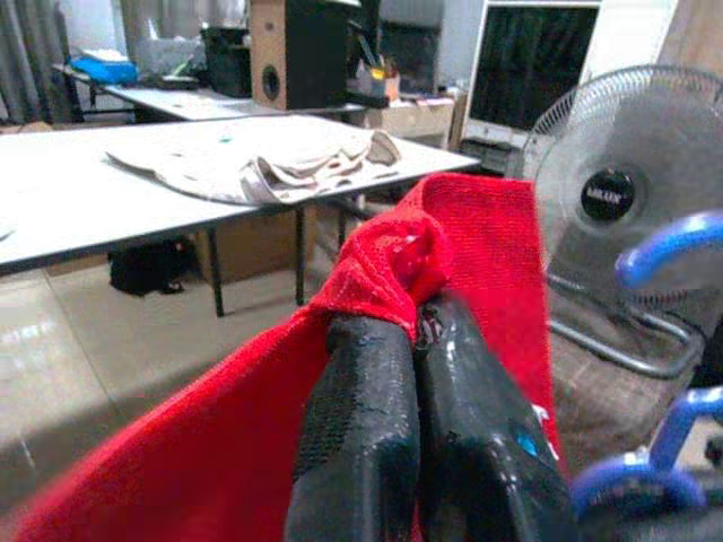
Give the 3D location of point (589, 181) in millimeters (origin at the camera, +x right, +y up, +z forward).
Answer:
(467, 194, 949)

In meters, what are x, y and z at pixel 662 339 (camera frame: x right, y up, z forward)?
(0.658, -0.144, 1.006)

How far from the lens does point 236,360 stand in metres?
0.10

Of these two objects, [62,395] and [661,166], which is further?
[62,395]

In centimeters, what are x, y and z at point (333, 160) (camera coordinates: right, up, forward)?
(-6.1, 22.0, 88.8)

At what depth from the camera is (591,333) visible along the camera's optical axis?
101.0 cm

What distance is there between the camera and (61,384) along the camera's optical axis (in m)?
1.25

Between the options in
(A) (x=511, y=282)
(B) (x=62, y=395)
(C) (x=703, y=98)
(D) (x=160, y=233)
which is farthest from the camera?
(B) (x=62, y=395)

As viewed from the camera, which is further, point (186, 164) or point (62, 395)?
point (62, 395)

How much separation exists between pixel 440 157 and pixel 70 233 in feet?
2.66

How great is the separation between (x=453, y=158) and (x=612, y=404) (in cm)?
64.1

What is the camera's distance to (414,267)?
8.4 cm

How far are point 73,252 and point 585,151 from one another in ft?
3.14

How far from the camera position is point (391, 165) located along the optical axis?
988 mm

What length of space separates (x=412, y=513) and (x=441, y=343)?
0.02 meters

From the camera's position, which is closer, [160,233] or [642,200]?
[160,233]

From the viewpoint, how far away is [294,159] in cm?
79.0

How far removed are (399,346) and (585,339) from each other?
1.00 metres

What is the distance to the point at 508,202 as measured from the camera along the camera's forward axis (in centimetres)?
12.2

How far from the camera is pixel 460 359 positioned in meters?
0.07

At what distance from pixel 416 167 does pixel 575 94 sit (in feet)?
1.22

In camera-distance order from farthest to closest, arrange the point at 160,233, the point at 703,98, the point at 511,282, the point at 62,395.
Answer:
the point at 62,395, the point at 703,98, the point at 160,233, the point at 511,282

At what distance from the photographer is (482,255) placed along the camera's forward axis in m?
0.12
